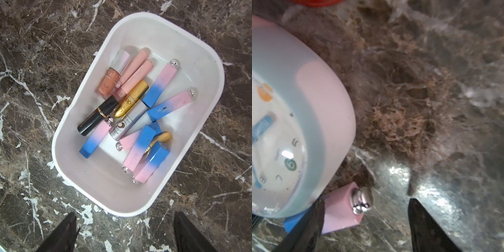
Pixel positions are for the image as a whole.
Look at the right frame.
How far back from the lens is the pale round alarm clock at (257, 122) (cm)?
Roughly 6.3 cm.
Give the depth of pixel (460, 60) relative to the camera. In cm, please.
Looks like 7.2 cm.
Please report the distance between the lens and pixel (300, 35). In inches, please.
Somewhere near 3.0 in.
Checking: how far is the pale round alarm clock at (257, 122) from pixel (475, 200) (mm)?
The distance is about 134 mm.
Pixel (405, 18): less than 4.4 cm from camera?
no
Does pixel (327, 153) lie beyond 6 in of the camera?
no
